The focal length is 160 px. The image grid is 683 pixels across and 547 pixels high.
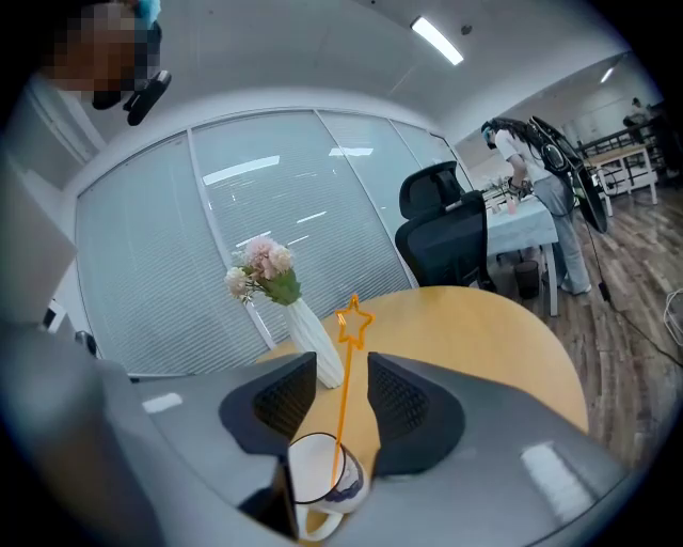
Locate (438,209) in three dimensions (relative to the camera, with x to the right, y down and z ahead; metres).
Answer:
(0.372, -0.244, 0.549)

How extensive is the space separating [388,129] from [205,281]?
239.2 cm

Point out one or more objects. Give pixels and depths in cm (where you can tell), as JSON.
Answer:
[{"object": "black office chair", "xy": [443, 230], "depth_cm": 57.4}, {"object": "stick", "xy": [344, 401]}, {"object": "cup", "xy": [318, 482]}]

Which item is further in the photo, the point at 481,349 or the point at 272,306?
the point at 272,306

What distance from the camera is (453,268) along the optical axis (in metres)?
0.626

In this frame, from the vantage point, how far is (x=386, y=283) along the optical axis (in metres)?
1.169

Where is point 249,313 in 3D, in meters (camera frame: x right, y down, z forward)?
(-0.489, 0.214, 0.770)

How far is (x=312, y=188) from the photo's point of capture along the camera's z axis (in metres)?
1.017

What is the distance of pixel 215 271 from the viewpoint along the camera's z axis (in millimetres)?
720

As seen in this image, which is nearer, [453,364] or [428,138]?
[453,364]

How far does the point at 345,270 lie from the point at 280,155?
3.065 feet

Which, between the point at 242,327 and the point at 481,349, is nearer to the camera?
the point at 481,349

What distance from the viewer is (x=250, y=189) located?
84.1cm

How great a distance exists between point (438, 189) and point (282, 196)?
2.812ft

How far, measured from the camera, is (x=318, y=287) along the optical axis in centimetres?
94.8

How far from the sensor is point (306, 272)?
0.929m

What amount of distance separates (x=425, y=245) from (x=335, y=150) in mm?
1137

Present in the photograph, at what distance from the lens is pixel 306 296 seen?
91.2 cm
